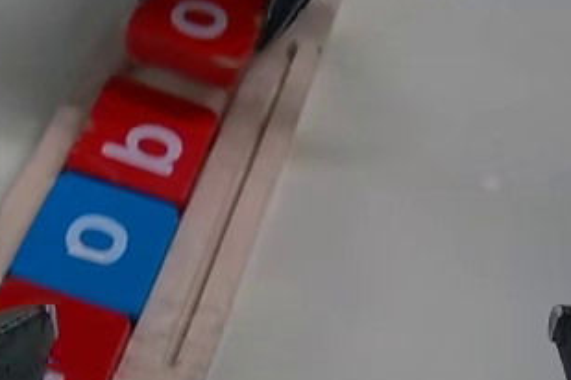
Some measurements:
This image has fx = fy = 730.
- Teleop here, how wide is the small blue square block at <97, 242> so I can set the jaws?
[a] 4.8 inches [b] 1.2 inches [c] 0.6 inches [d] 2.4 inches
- b
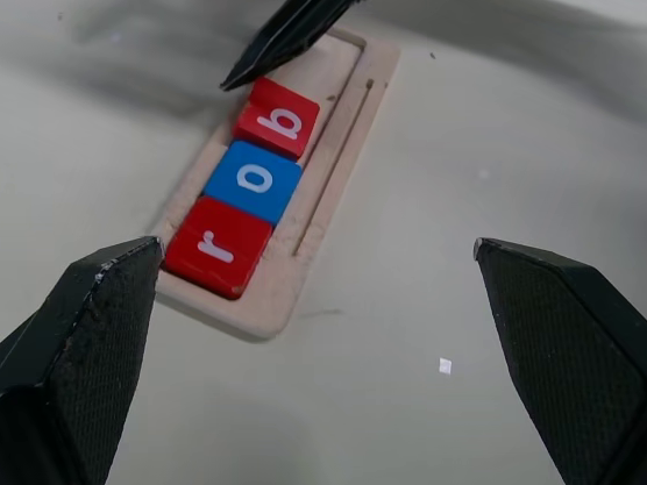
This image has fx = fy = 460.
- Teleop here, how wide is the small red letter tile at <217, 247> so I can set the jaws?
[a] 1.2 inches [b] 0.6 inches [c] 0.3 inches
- a
